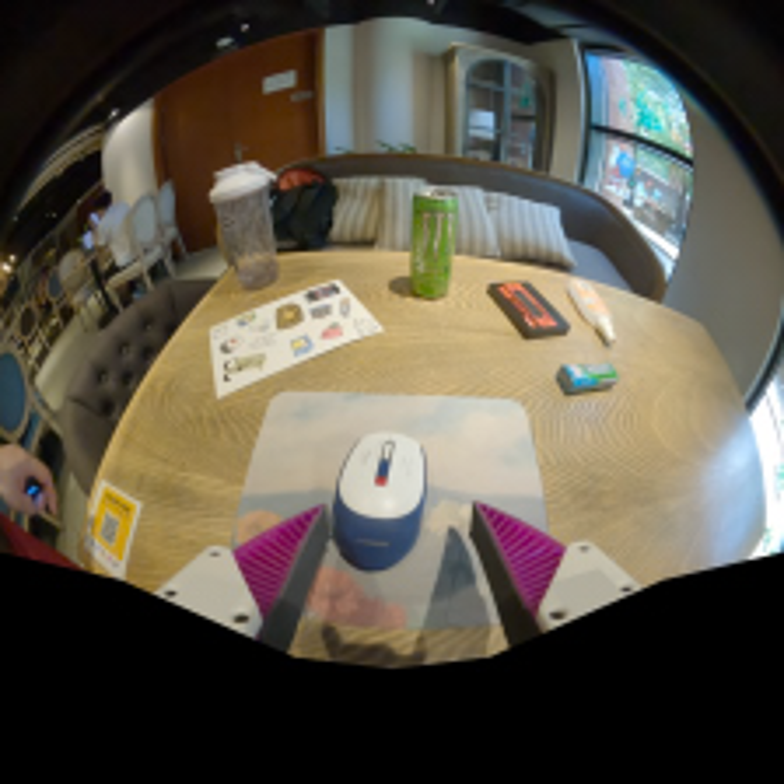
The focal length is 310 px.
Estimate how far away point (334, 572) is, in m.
0.197
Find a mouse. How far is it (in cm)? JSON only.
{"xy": [383, 484], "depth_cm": 20.3}
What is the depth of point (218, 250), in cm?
255.4
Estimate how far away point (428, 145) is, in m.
2.002
